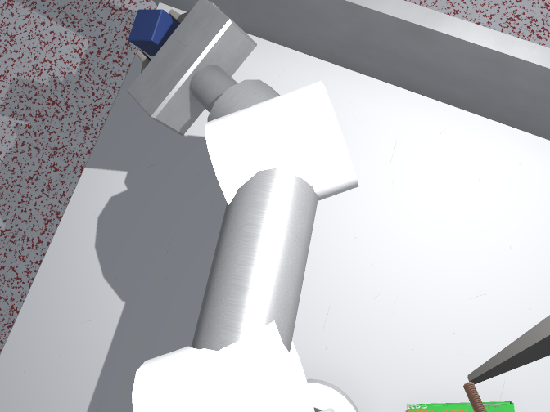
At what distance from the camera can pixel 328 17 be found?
0.66 meters

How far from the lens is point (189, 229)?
80.7 cm

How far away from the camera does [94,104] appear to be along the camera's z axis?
1578 mm

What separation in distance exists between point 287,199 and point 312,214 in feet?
0.11

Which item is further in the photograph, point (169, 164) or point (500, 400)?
point (169, 164)

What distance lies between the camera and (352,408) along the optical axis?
2.323 ft

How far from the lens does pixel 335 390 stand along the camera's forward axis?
2.352ft

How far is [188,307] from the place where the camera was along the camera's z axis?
31.20 inches

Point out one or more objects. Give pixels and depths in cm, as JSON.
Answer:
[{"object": "cube", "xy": [152, 29], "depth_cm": 64.3}]

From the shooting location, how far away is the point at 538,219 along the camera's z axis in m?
0.73

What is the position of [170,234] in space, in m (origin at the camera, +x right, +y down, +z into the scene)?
(-0.145, 0.039, 0.811)

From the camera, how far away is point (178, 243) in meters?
0.81

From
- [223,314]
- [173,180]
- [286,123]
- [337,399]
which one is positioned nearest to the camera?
[223,314]

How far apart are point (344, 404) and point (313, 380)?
0.05 m

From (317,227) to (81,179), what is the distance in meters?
0.35

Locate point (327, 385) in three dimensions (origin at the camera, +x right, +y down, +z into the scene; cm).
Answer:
(6.7, 22.7, 72.4)

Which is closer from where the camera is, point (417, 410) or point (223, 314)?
point (223, 314)

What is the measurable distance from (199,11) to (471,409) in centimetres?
56.5
